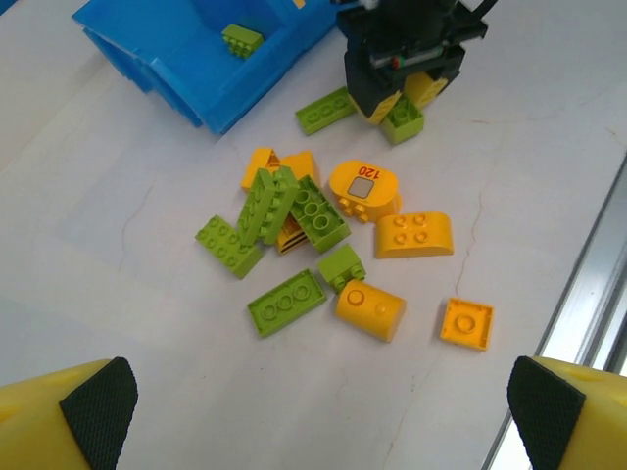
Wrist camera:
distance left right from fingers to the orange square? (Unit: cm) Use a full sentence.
To be in line with the orange square, the fingertips should slide 10.8 cm to the right.
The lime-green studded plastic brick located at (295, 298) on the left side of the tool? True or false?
true
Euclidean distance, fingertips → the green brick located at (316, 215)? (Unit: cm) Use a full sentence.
From the fingertips, the distance to the green brick located at (316, 215) comes to 23.0 cm.
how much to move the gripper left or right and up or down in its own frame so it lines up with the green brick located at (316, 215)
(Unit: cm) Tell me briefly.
Move 0.1 cm to the left and 5.2 cm down.
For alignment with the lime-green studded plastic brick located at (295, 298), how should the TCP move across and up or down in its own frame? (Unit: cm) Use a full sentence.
Move the gripper 1.9 cm to the left and 11.9 cm down.
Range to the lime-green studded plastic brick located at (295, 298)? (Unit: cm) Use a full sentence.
The photo places the lime-green studded plastic brick located at (295, 298) at a depth of 32.8 cm.
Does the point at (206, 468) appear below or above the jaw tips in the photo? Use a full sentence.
The point at (206, 468) appears below the jaw tips in the photo.
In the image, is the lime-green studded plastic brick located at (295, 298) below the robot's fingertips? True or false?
False.
